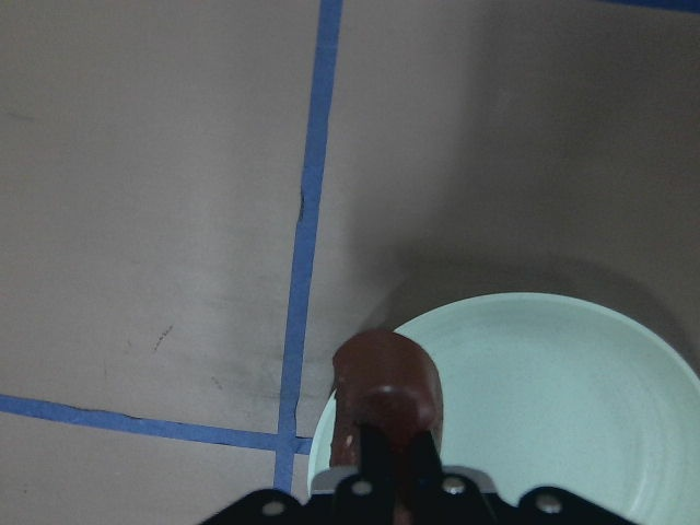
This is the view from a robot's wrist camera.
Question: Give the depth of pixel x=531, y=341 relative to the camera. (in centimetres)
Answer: ~25.1 cm.

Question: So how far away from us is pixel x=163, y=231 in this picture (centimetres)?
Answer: ~25.4 cm.

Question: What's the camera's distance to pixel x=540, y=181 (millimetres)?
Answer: ~239 mm.

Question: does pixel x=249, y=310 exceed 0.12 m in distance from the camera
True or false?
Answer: True.

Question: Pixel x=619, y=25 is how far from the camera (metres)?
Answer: ~0.223 m.

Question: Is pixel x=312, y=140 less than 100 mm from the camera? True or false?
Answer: False.

